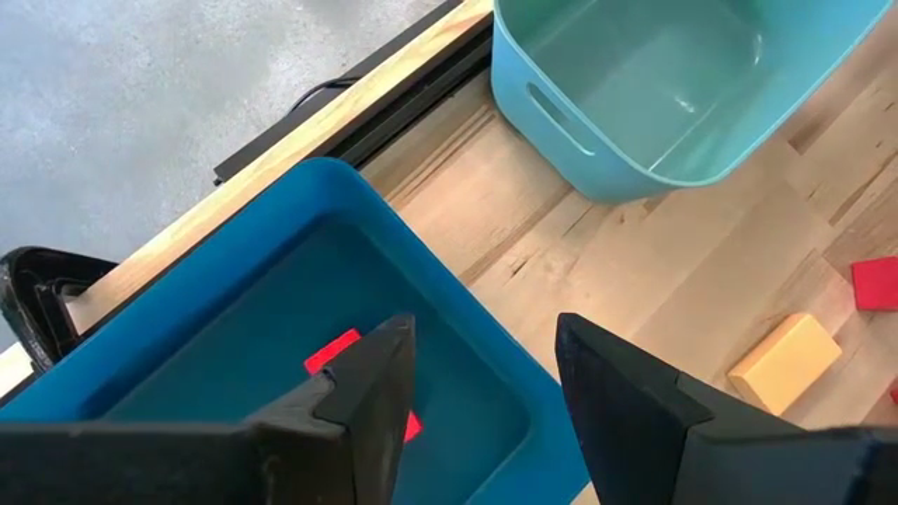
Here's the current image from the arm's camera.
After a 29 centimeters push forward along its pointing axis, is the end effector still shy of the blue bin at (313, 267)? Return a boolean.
false

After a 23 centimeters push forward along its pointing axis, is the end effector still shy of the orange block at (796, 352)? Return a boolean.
false

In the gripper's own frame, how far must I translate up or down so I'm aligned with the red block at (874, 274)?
Go 4.9 centimeters down.

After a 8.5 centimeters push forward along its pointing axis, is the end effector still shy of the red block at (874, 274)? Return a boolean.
true

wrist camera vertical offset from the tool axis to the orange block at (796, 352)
Should be 8.6 centimeters down.

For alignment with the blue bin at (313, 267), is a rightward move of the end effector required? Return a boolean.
false

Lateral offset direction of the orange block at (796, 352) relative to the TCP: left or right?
Pretty sure it's right.

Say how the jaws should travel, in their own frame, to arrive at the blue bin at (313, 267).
Move 8.9 centimeters left, 3.8 centimeters down and 14.2 centimeters forward.

